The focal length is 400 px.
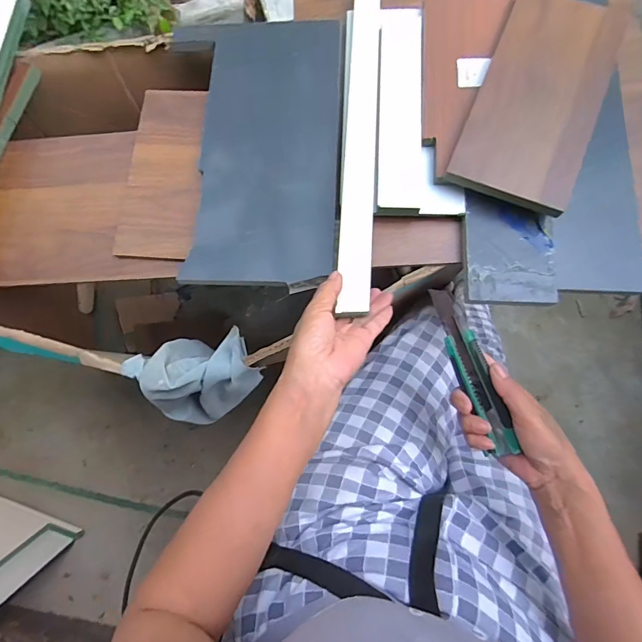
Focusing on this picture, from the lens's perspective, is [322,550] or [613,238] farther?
[613,238]

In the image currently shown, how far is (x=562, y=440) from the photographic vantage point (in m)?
0.367

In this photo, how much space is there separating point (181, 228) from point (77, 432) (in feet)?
2.679

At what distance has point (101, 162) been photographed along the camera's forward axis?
515mm

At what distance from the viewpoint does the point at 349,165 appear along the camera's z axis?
0.441 meters

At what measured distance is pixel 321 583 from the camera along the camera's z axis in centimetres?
35.9

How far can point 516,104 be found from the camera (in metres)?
0.439

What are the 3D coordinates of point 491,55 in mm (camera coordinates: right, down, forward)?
(205, -320, 473)

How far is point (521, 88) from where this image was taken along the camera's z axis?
445mm

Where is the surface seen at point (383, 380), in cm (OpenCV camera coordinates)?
(8.0, 7.4, 51.7)

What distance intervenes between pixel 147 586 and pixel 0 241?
47.4 centimetres

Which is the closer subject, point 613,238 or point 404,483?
point 404,483

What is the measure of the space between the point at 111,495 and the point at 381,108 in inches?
41.31

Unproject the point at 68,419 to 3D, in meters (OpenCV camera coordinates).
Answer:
(-0.649, 0.253, 1.039)

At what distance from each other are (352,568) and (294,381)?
0.178 metres

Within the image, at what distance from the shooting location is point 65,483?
1017 mm

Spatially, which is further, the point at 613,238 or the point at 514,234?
the point at 613,238

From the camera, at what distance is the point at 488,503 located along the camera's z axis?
466 mm

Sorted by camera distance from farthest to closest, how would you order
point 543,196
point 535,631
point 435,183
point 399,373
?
point 399,373 > point 435,183 > point 543,196 > point 535,631

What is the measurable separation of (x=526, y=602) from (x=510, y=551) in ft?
0.151

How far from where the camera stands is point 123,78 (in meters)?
0.594

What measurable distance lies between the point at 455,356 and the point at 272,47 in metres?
0.457

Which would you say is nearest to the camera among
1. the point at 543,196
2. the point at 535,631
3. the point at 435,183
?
the point at 535,631
